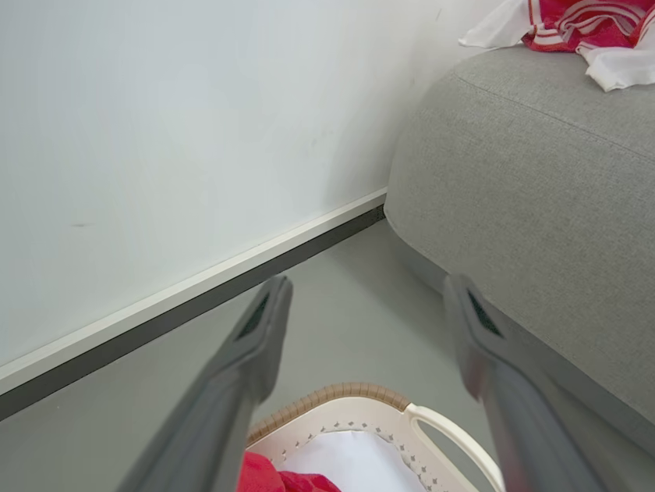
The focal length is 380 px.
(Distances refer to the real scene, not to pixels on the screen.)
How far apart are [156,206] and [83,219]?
2.76 inches

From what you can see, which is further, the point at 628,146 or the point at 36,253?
the point at 36,253

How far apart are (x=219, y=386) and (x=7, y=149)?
0.352 metres

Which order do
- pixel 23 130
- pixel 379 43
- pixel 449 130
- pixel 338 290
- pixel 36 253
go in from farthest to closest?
pixel 338 290, pixel 379 43, pixel 449 130, pixel 36 253, pixel 23 130

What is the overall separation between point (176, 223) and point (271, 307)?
399 mm

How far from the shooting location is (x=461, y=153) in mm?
420

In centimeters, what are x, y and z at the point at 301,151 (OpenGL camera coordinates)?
(-3.4, 12.8, -52.6)

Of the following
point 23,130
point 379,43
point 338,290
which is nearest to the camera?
point 23,130

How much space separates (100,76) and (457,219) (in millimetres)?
382

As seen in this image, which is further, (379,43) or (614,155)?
(379,43)

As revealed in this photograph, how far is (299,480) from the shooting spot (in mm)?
271

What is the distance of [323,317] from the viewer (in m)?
0.565

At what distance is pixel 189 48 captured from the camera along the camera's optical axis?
1.198ft

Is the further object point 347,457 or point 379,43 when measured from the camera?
point 379,43

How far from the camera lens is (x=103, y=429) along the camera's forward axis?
430 millimetres

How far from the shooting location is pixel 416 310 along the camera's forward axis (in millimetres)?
585

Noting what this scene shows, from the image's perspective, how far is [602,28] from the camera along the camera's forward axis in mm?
385

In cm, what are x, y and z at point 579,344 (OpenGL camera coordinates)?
(27.3, -10.6, -38.5)

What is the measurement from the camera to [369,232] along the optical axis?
2.345 ft

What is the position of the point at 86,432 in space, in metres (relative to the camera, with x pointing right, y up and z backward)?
(-0.266, -0.206, -0.427)

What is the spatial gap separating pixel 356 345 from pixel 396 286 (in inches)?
5.31

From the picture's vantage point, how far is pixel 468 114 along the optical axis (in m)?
0.412

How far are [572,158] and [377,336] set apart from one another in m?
0.335
